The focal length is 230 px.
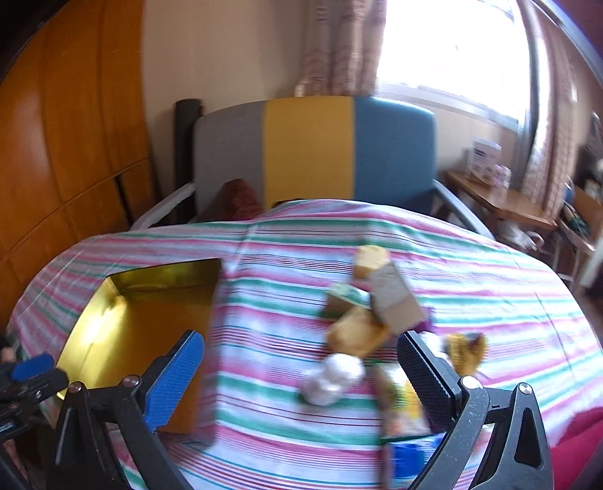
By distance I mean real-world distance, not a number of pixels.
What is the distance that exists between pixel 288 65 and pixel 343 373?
1319 mm

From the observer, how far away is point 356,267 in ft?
1.26

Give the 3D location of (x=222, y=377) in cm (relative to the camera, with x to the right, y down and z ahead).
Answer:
(-9.5, 14.0, 25.0)

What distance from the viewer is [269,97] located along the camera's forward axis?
992 mm

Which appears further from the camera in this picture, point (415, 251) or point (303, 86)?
point (303, 86)

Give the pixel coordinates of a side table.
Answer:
[501, 200]

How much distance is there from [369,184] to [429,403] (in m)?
0.95

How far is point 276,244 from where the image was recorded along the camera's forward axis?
48.8cm

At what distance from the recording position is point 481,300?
0.33 meters

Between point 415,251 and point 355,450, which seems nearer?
point 355,450

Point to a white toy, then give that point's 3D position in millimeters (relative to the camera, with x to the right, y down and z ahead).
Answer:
(332, 379), at (34, 123, 223)

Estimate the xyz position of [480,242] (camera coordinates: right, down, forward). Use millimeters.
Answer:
(463, -52, 460)

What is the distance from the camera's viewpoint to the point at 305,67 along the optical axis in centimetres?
84.0

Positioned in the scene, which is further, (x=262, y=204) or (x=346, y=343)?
(x=262, y=204)

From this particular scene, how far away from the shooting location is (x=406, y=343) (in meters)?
0.10

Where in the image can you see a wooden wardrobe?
(68, 151)

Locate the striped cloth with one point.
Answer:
(471, 287)

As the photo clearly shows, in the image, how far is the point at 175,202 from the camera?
2.939ft

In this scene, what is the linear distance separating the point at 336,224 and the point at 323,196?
20.13 inches

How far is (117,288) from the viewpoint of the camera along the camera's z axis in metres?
0.37

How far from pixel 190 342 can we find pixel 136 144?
5.121 ft
